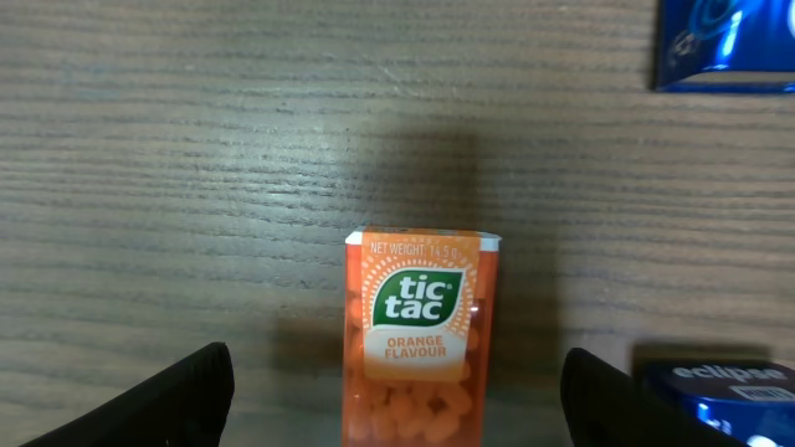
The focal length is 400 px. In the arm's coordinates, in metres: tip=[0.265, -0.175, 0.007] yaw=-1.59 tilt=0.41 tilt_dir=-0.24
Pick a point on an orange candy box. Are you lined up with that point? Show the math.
Orange candy box: pixel (414, 342)
Going straight down, the gripper lands at: (389, 373)
Gap right in the image ≈ 0.005 m
Gap up in the image ≈ 0.010 m
Image right, in the arm's axes = (cos(yaw), sin(yaw)) = (cos(-1.59), sin(-1.59)) = (-0.019, -1.000)
Image up, in the arm's axes = (-sin(yaw), cos(yaw)) = (1.000, -0.019)
Move = gap right × image right + gap up × image up = 0.005 × (-0.019, -1.000) + 0.010 × (1.000, -0.019) = (0.010, -0.005) m
New position = tip + move = (0.265, -0.175) + (0.010, -0.005) = (0.275, -0.180) m
Distance to move = √(0.010² + (-0.005)²) = 0.011 m
Lined up (within 0.02 m)? 0.011 < 0.02, so yes
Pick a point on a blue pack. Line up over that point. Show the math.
Blue pack: pixel (718, 381)
Going straight down, the gripper lands at: (389, 373)
Gap right in the image ≈ 0.082 m
Gap up in the image ≈ -0.003 m
Image right, in the arm's axes = (cos(yaw), sin(yaw)) = (cos(-1.59), sin(-1.59)) = (-0.019, -1.000)
Image up, in the arm's axes = (-sin(yaw), cos(yaw)) = (1.000, -0.019)
Move = gap right × image right + gap up × image up = 0.082 × (-0.019, -1.000) + (-0.003) × (1.000, -0.019) = (-0.005, -0.082) m
New position = tip + move = (0.265, -0.175) + (-0.005, -0.082) = (0.260, -0.257) m
Distance to move = √((-0.005)² + (-0.082)²) = 0.082 m
Already lined up (within 0.02 m)? 0.082 ≥ 0.02, so no
